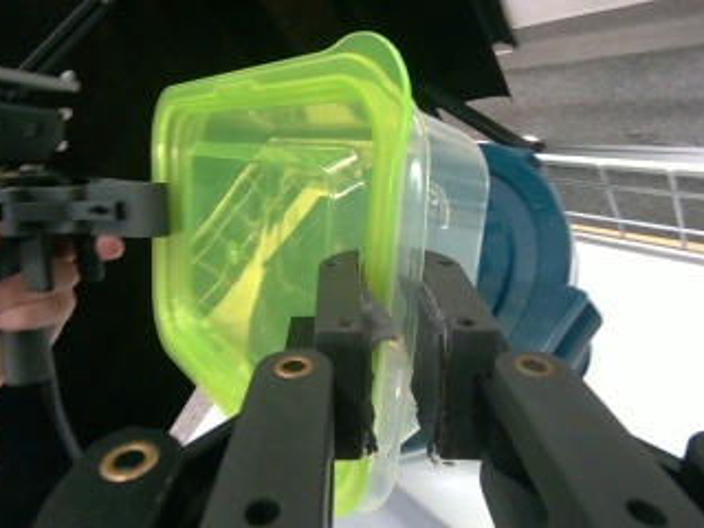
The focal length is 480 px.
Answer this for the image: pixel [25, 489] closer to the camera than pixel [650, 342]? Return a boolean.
false

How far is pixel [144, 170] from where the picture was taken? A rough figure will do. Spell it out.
one hundred twenty-one centimetres

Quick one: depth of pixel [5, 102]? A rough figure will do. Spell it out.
twenty-three centimetres

